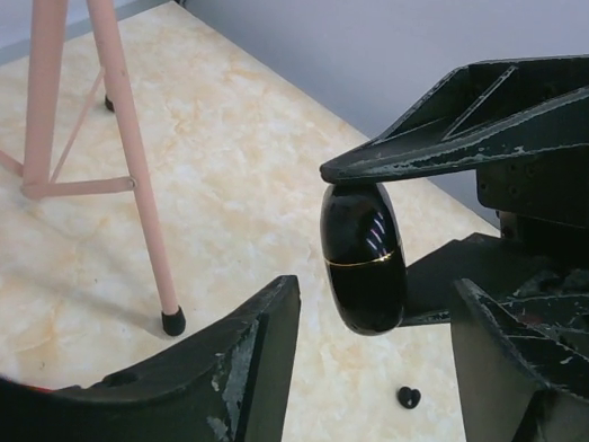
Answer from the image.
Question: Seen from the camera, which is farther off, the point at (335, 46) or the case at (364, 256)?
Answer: the point at (335, 46)

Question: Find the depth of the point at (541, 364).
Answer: about 3.0 inches

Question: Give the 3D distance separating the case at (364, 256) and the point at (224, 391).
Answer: about 2.6 inches

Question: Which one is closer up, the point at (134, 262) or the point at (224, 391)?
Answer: the point at (224, 391)

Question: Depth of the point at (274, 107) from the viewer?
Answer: about 29.5 inches

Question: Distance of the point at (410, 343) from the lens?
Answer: about 22.4 inches

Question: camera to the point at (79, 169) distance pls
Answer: about 21.4 inches

